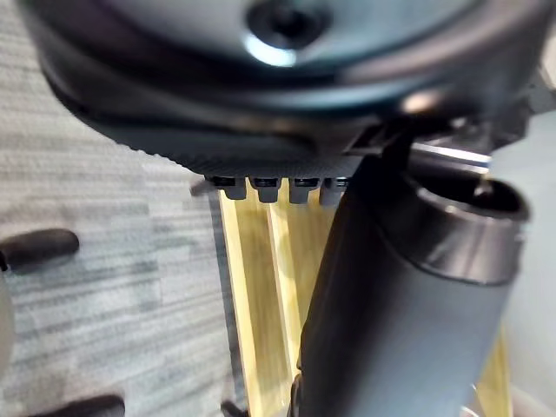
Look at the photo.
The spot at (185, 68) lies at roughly 42 mm from the camera.
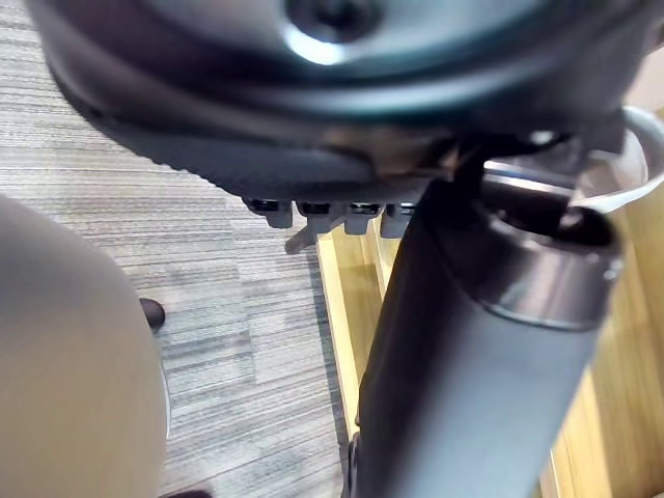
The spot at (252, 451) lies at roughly 526 mm from the camera.
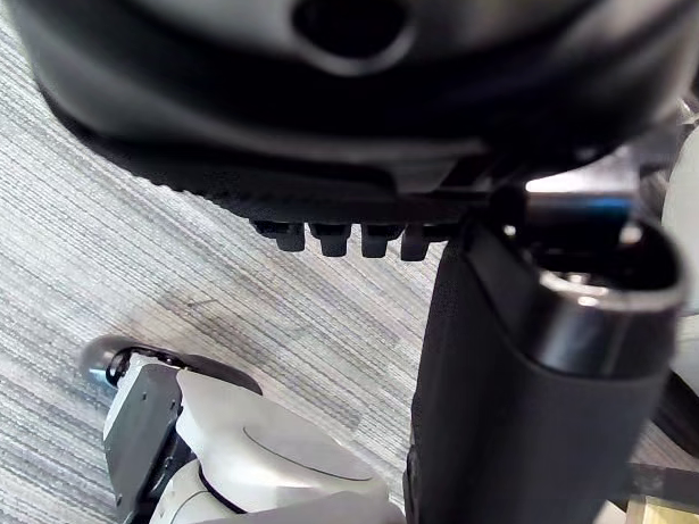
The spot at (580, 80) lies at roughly 39 mm from the camera.
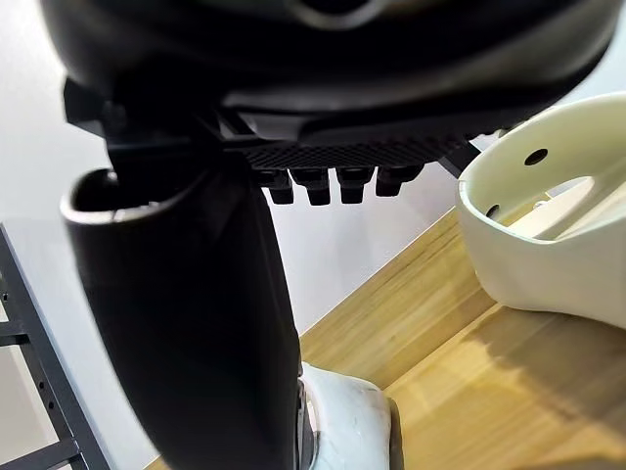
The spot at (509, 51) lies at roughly 45 mm from the camera.
